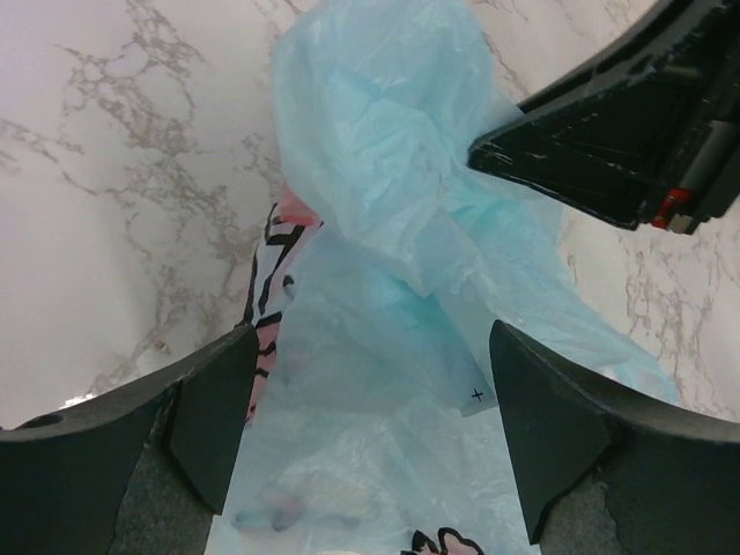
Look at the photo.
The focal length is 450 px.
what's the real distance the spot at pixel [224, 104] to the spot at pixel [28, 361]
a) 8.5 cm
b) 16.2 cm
b

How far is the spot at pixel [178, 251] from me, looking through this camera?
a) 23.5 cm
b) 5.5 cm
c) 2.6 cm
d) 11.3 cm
a

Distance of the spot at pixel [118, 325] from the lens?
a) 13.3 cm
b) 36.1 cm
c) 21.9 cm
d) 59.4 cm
c

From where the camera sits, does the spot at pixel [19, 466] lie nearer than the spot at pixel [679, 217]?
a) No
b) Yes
b

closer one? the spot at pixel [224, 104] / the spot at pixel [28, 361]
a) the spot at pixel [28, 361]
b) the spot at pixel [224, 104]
a

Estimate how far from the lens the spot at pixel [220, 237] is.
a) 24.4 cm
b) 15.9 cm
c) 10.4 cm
a

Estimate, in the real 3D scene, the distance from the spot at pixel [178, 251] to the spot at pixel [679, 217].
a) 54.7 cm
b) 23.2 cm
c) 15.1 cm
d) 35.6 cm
b

